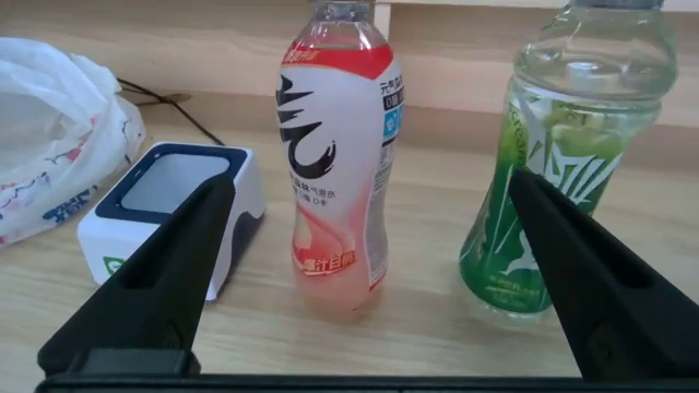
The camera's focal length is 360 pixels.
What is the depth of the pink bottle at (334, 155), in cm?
18.2
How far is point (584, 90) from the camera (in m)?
0.153
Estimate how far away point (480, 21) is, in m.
0.466
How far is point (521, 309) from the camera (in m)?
0.235
